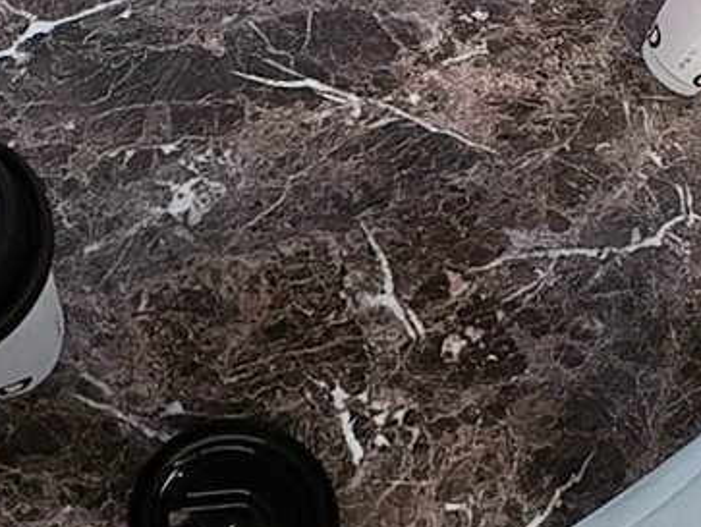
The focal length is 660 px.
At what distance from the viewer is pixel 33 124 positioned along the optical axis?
0.342m

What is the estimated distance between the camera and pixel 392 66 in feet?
1.366

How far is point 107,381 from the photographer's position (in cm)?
29.5

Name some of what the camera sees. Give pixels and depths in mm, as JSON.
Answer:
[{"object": "marble table", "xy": [402, 153], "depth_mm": 387}, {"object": "loose black lid", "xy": [232, 520], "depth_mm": 275}]

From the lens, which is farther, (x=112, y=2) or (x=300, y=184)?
(x=112, y=2)

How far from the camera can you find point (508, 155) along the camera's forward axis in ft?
1.330

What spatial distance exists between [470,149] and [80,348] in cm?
25.3

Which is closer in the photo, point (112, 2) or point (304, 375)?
point (304, 375)

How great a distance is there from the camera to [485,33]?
1.480ft

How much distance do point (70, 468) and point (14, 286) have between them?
0.120m

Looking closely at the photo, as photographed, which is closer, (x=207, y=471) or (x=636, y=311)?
(x=207, y=471)

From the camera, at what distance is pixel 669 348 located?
373 millimetres

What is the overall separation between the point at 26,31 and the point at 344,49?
0.207 m

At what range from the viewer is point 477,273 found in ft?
1.196

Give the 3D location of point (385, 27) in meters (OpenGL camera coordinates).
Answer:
(0.026, 0.159, -0.431)

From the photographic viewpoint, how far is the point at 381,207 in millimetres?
368

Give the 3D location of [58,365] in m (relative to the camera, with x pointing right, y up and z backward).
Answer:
(-0.137, -0.050, -0.292)

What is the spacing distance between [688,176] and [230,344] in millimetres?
343
